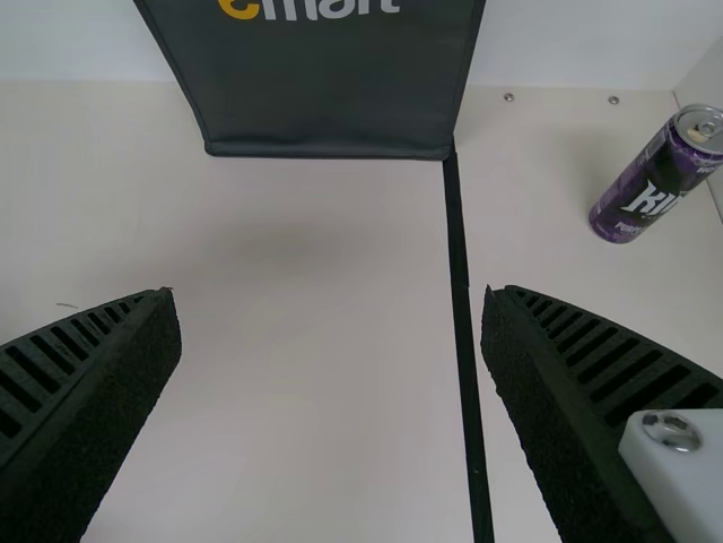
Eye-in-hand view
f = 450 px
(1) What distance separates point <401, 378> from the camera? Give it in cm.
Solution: Depth: 42.7 cm.
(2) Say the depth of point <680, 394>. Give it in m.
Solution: Roughly 0.072 m.
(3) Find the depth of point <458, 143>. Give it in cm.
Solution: Looks like 55.1 cm.
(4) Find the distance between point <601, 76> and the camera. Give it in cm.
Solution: It's 57.8 cm away.
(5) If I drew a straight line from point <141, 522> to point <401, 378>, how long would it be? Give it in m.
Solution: About 0.256 m, straight-line.
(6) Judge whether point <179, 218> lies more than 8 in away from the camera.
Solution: yep
